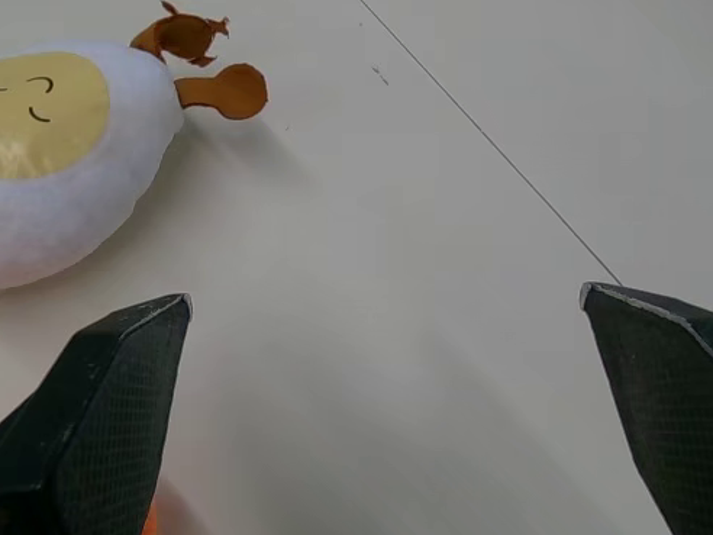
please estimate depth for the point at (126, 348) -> 2.9 inches
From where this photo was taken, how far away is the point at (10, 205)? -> 5.8 inches
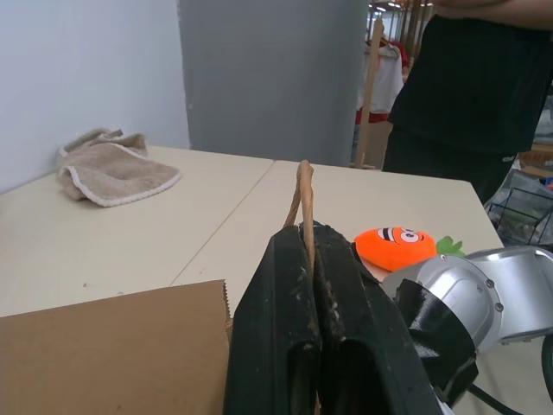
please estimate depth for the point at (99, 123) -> 27.9 inches
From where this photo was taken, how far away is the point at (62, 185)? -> 21.6 inches
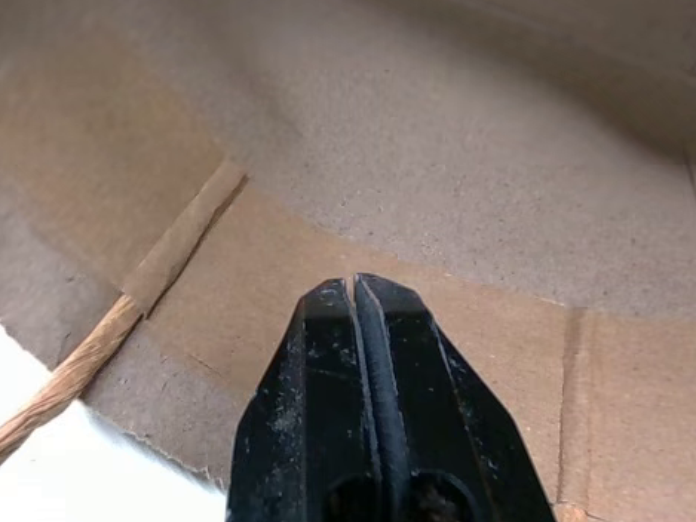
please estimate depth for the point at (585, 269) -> 5.6 inches
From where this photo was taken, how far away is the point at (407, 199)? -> 5.8 inches
